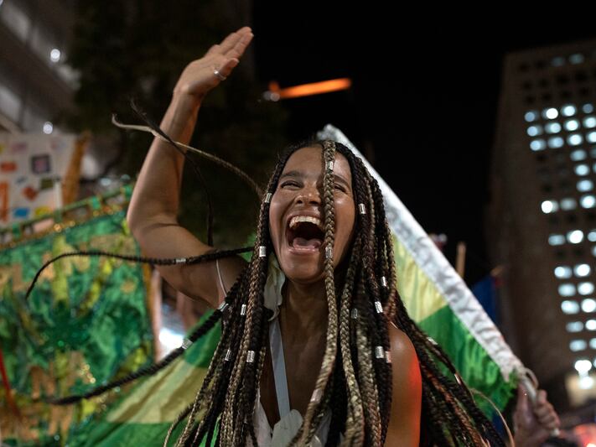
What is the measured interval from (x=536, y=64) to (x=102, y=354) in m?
73.7

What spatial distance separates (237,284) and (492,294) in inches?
125

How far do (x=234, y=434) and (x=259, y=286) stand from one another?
15.9 inches

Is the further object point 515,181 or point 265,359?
point 515,181

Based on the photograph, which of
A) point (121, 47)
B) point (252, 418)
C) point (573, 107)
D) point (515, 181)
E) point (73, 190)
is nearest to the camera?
point (252, 418)

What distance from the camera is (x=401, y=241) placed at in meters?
2.94

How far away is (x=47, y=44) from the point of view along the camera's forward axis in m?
12.6

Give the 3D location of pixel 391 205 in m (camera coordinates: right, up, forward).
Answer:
(0.46, 0.09, 2.95)

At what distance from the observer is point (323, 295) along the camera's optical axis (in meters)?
1.76

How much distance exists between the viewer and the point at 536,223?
68.5 m

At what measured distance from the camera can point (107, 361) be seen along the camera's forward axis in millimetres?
3908

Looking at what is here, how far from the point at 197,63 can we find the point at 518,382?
1.82 meters

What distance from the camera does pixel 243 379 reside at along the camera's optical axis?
164 cm

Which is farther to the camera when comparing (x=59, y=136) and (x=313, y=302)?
(x=59, y=136)

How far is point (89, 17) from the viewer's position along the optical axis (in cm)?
889

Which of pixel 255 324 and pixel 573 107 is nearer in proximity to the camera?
pixel 255 324

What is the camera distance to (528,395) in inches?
97.0

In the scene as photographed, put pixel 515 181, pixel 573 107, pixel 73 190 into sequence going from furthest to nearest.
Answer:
1. pixel 515 181
2. pixel 573 107
3. pixel 73 190

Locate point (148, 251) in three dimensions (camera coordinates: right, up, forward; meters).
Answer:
(-0.53, -0.10, 2.16)

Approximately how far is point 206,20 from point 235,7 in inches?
359

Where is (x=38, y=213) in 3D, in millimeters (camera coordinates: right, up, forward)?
(-2499, 97, 5832)

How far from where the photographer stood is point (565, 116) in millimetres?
56877

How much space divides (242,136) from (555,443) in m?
6.29
